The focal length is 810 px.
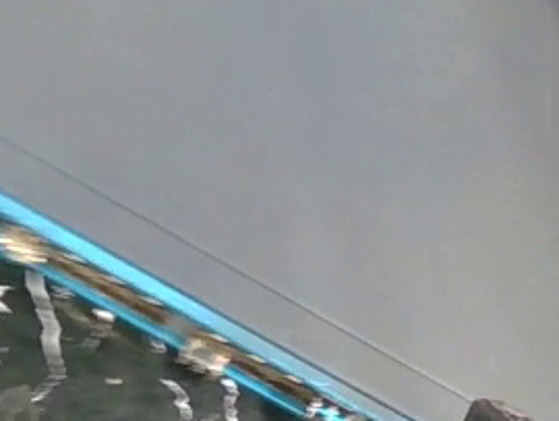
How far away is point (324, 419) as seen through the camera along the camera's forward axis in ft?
0.945

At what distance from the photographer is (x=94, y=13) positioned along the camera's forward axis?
11.19 inches

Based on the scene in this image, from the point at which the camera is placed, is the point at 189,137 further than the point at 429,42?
No

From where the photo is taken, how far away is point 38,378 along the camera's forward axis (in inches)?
10.47

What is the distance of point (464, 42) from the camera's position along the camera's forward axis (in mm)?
333

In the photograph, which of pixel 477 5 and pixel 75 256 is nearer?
pixel 75 256

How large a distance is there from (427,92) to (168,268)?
0.417 feet

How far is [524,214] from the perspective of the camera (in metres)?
0.303

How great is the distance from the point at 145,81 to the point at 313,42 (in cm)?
6.7

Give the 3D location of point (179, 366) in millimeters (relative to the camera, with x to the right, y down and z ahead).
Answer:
(-36, 55, 282)

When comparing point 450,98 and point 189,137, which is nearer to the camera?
point 189,137

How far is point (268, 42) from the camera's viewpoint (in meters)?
0.302

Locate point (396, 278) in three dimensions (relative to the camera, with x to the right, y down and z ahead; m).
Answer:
(0.040, 0.024, 0.275)

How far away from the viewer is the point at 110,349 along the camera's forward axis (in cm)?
27.8

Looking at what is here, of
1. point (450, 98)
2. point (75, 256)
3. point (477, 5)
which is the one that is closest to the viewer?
point (75, 256)

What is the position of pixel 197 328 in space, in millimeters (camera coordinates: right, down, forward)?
(-26, 38, 255)

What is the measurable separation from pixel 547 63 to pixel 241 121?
0.139m

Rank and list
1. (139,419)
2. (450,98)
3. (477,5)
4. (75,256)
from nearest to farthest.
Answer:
(75,256)
(139,419)
(450,98)
(477,5)

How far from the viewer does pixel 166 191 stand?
26.2 centimetres

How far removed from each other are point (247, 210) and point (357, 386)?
68 mm

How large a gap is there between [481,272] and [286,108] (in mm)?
90

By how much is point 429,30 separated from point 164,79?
4.42 inches

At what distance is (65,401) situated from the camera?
0.869 feet
